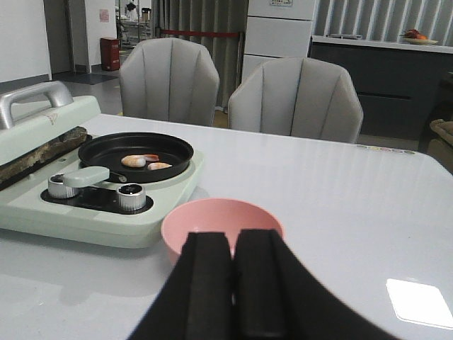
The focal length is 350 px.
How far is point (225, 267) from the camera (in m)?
0.092
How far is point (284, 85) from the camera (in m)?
1.342
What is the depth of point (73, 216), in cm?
38.2
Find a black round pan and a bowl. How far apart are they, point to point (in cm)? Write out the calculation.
Black round pan: pixel (106, 150), depth ≈ 55.6 cm
Bowl: pixel (224, 215), depth ≈ 43.5 cm
Offset in the image plane ≈ 20.5 cm
Depth offset = 55.6 - 43.5 = 12.1 cm
Total distance = √(offset in the image plane² + depth offset²) = √(20.5² + 12.1²) = 23.8 cm
